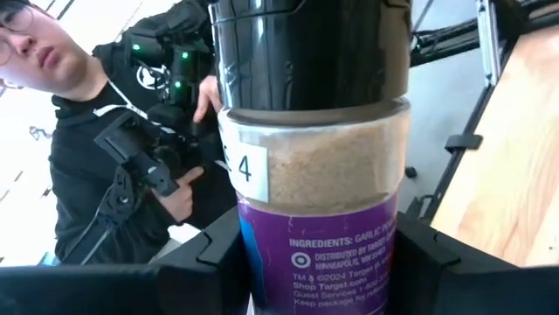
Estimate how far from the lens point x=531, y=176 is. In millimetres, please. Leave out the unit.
398
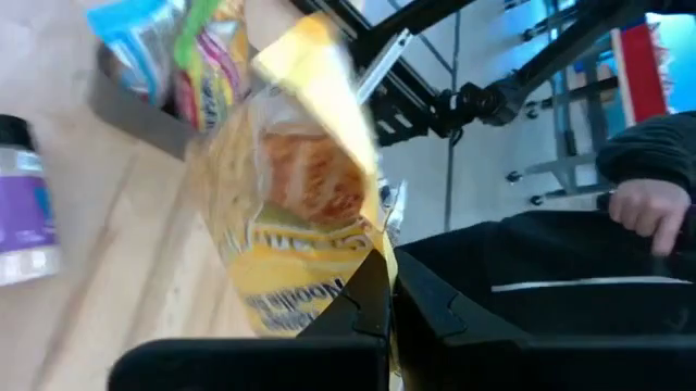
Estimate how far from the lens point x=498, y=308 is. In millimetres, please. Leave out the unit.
743
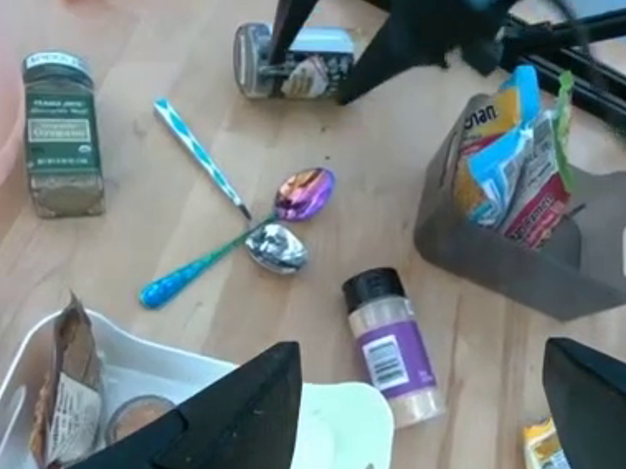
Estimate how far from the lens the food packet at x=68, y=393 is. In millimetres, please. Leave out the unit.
250
